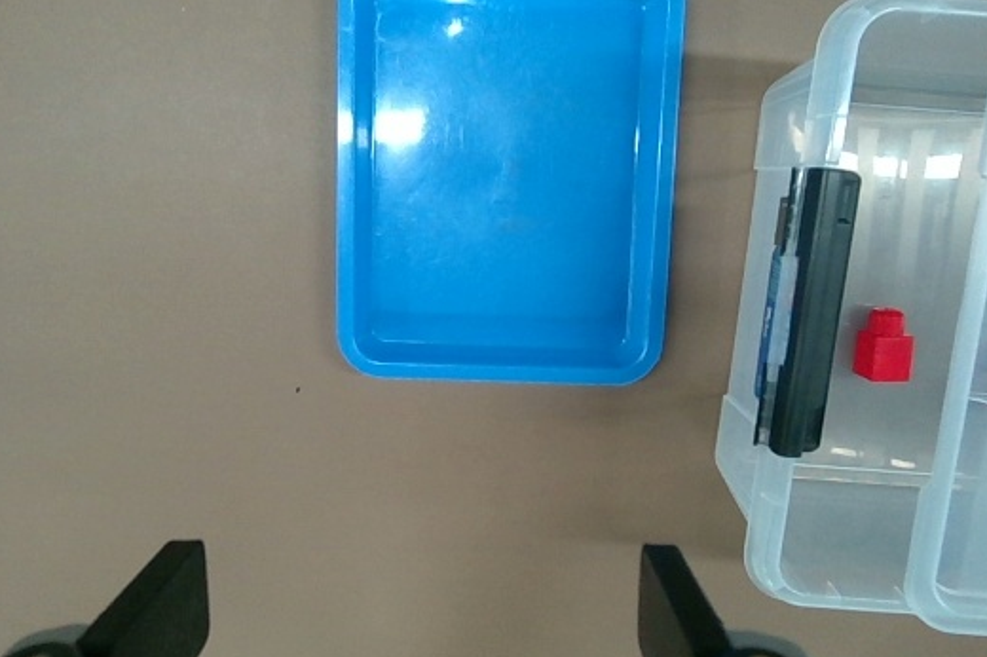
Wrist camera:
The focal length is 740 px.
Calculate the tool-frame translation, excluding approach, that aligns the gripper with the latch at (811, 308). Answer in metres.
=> right by 0.216 / up by 0.039
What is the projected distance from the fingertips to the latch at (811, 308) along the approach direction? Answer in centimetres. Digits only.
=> 28.2
